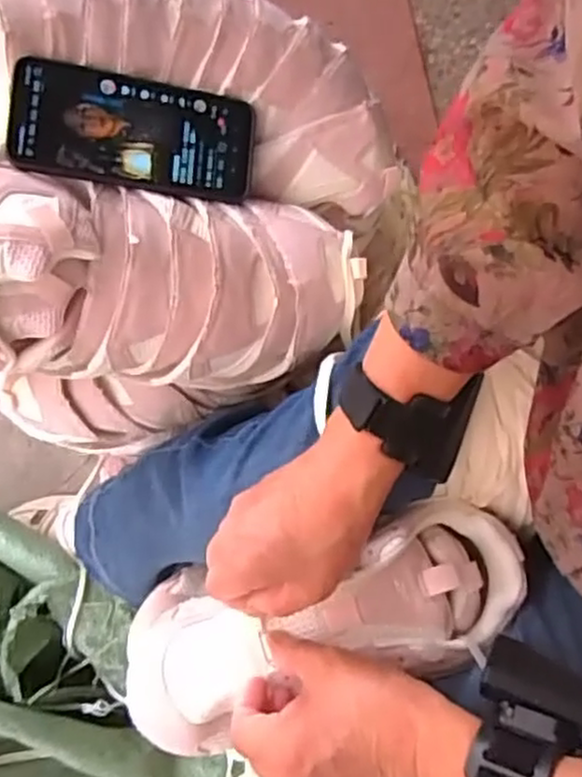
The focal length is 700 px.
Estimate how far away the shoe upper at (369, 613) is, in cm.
45.5
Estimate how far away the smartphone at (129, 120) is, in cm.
50.5
